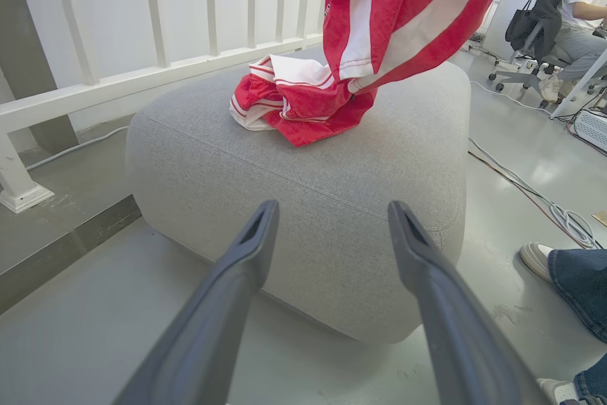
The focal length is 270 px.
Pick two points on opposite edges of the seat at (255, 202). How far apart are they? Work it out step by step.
True size ≈ 53.0 cm
Endpoints: (137, 202), (466, 202)
Apparent size = 466 - 137 = 329 px
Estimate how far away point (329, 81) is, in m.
0.360
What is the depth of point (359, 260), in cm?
33.4
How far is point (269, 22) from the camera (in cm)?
115.5
